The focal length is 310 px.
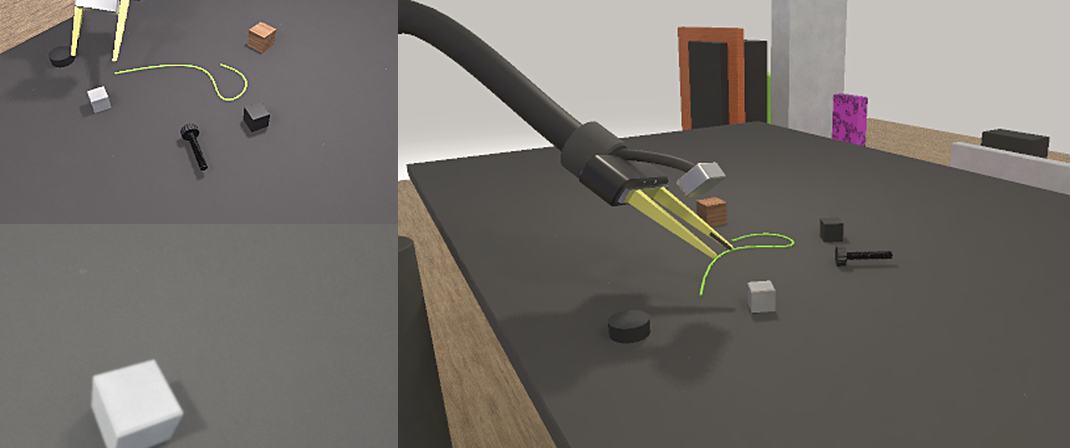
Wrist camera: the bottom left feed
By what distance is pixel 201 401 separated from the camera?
0.17 meters

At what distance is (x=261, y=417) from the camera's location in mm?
177

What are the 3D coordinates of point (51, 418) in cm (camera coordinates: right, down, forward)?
(-7.0, 3.9, 14.0)

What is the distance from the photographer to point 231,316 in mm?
227

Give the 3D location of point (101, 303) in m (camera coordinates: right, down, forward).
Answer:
(-0.064, -0.021, 0.199)

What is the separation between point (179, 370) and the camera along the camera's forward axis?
181mm

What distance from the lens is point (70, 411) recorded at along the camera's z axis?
145 mm

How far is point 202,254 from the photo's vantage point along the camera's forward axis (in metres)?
0.27

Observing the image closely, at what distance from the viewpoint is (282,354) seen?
0.706ft

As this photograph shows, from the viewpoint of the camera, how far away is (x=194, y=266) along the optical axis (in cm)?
25.5

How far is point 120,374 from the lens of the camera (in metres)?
0.13
